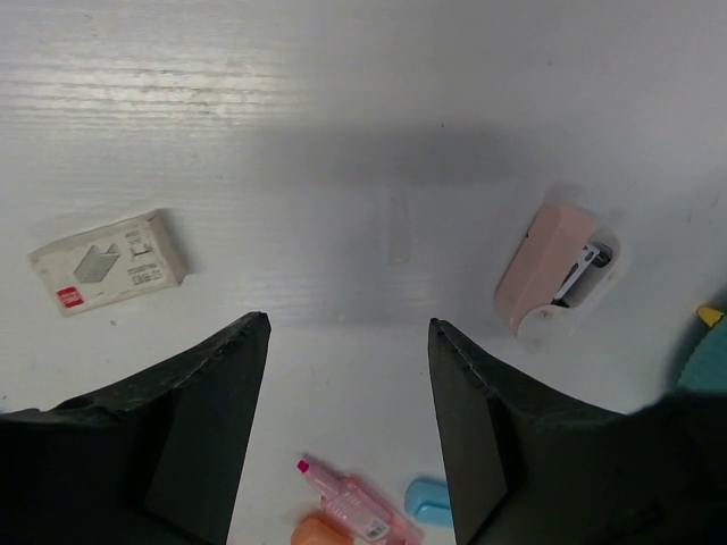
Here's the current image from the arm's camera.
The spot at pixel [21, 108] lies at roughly 17.3 centimetres from the camera.
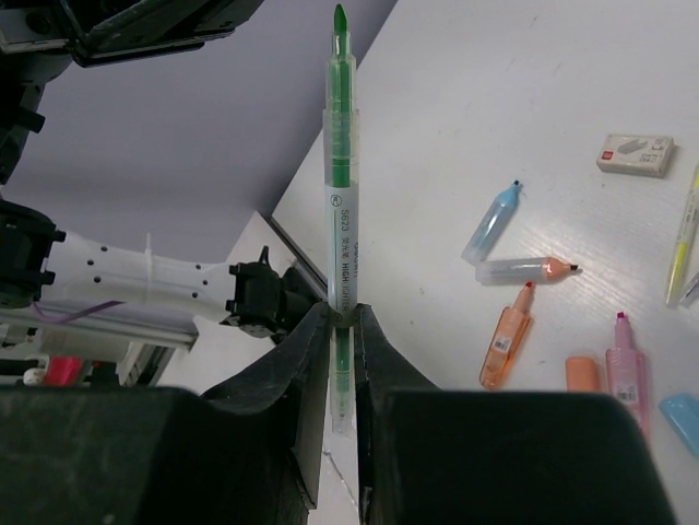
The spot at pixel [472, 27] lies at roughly 59.0 centimetres from the camera.
